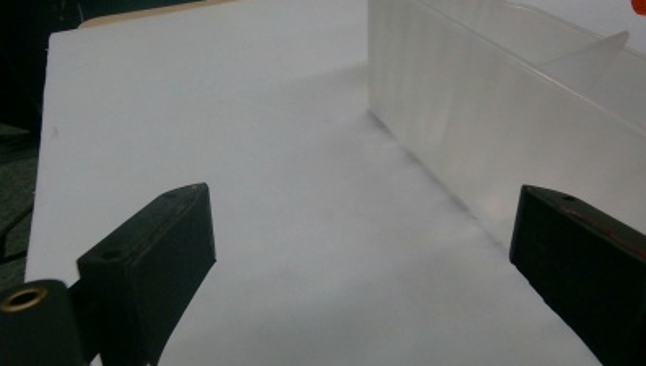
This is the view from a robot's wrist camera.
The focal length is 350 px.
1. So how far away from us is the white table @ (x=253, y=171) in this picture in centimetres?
Estimated at 21.1 centimeters.
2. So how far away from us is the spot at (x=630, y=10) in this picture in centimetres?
Estimated at 36.9 centimeters.
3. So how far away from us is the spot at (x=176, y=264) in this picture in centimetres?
Estimated at 7.4 centimeters.
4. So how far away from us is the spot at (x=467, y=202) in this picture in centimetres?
Estimated at 18.7 centimeters.
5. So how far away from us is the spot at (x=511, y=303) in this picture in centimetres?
Estimated at 15.8 centimeters.
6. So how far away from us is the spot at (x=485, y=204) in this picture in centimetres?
Estimated at 17.4 centimeters.
